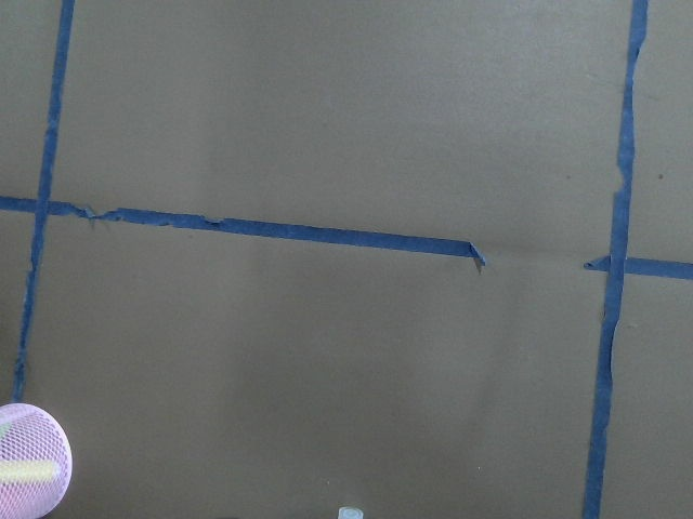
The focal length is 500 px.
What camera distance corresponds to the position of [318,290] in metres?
0.336

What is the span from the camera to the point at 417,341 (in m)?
0.326

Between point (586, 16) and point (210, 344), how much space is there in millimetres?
330

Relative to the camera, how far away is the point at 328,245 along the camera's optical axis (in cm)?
33.7

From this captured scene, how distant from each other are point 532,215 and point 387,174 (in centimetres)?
9.7

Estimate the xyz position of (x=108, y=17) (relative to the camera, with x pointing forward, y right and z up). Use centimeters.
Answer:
(36.6, -17.5, 17.6)

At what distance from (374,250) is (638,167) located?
0.571ft

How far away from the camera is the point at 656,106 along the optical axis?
1.031ft

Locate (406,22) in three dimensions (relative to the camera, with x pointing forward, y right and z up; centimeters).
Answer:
(33.8, 4.0, 15.9)

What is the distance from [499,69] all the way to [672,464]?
26.9cm

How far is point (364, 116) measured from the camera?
0.338 meters

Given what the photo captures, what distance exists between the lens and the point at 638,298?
0.310m

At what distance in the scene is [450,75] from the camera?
0.332 meters

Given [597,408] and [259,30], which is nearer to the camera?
[597,408]

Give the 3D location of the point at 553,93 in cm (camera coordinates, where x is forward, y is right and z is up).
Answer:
(32.3, 13.3, 10.6)

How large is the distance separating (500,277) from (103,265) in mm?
274

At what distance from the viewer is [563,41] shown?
0.324 meters

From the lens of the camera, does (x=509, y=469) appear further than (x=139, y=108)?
No

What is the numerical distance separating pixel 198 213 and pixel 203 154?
42mm

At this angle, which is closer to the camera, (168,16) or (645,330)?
(645,330)

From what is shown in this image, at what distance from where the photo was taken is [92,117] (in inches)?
14.31
